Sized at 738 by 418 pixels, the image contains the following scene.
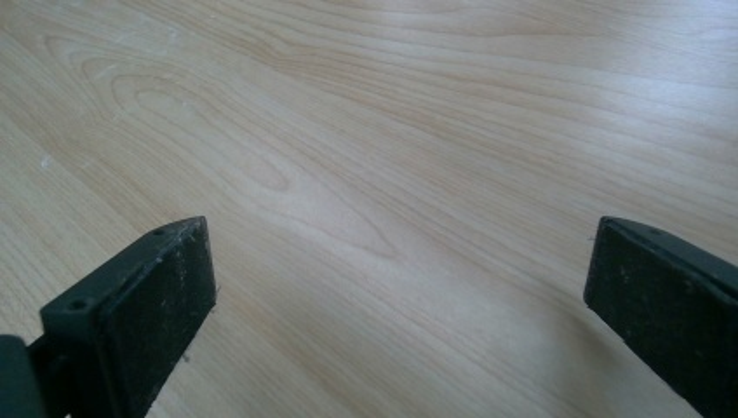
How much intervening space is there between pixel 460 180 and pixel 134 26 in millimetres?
210

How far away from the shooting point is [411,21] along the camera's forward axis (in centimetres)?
18.4

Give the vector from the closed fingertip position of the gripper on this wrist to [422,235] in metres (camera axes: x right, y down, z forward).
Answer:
(0.008, 0.002, 0.007)

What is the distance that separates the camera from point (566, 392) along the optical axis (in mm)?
91

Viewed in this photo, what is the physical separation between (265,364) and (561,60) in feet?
0.52

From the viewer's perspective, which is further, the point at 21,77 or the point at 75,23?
the point at 75,23

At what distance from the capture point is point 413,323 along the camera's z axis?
0.345ft

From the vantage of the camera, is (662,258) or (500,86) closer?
(662,258)

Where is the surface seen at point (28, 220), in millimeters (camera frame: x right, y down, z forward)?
(-132, 5, 146)

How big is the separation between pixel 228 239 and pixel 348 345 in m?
0.06

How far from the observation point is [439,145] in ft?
0.46

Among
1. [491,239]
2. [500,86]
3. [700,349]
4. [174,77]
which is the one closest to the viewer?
[700,349]

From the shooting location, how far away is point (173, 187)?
0.476ft

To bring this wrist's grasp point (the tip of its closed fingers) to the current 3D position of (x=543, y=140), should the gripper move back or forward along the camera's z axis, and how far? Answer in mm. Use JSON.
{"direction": "forward", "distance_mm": 21}

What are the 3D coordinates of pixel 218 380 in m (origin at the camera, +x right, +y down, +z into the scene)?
(-0.041, 0.047, 0.104)

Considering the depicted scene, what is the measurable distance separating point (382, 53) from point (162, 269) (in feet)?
0.46

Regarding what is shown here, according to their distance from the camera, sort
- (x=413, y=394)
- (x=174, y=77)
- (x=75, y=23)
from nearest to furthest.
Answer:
1. (x=413, y=394)
2. (x=174, y=77)
3. (x=75, y=23)

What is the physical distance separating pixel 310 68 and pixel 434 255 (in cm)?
10.8

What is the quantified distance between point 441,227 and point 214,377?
3.11 inches

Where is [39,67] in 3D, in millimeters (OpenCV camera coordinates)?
(-180, -77, 205)

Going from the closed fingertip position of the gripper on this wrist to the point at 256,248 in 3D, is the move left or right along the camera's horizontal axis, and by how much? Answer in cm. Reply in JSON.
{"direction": "left", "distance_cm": 4.6}

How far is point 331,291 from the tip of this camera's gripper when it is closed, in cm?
2.7

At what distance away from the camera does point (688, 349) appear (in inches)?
2.58

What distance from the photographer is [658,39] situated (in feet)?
0.50

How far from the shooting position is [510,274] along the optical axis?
0.357ft

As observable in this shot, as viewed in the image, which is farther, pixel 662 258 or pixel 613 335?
pixel 613 335

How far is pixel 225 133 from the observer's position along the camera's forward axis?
6.20 inches
